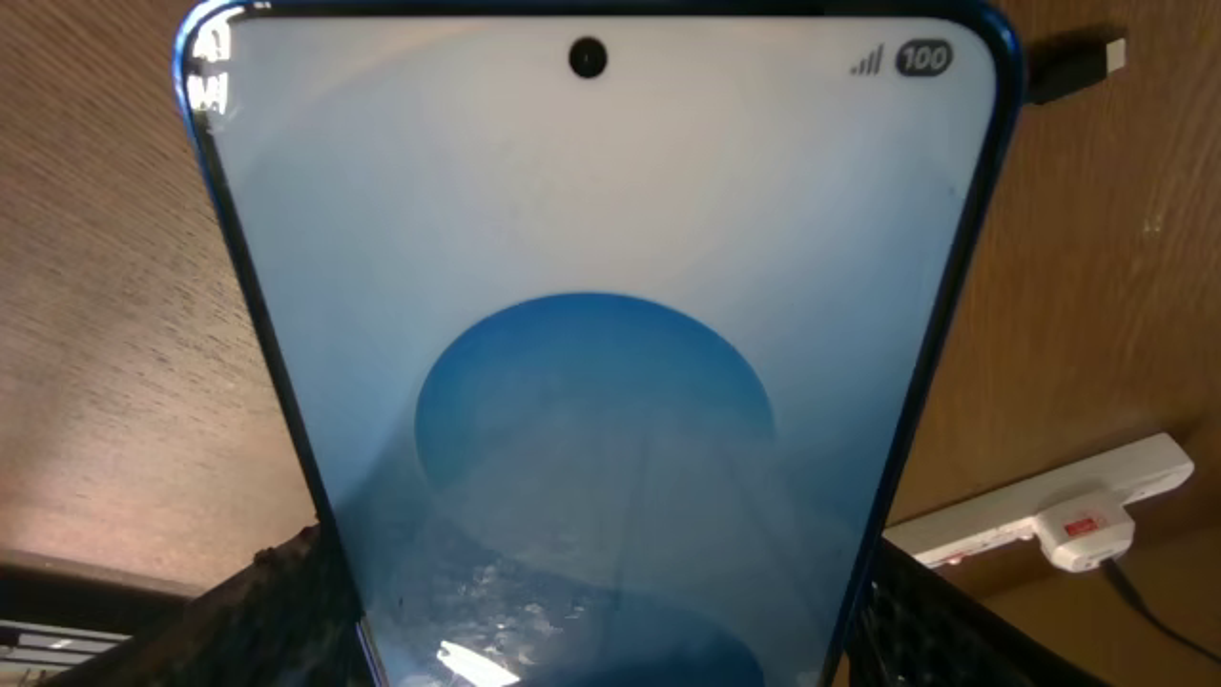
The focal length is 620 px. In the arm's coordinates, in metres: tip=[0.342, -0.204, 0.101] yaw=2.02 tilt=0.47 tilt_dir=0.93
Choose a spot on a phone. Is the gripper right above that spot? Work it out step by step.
Phone: at (600, 218)
Spot straight below the gripper: (605, 564)
Offset right in the picture ≈ 0.002 m
Offset up in the picture ≈ 0.055 m
Picture right, in the arm's axes = (cos(yaw), sin(yaw)) = (cos(2.02), sin(2.02)) = (-0.434, 0.901)
Picture up, in the arm's axes = (-sin(yaw), cos(yaw)) = (-0.901, -0.434)
Move = offset right × picture right + offset up × picture up = 0.002 × (-0.434, 0.901) + 0.055 × (-0.901, -0.434) = (-0.050, -0.022) m
New position = tip + move = (0.342, -0.204) + (-0.050, -0.022) = (0.292, -0.226) m
Length of the move = √((-0.050)² + (-0.022)²) = 0.055 m
Lined up (within 0.02 m)? 0.055 ≥ 0.02, so no
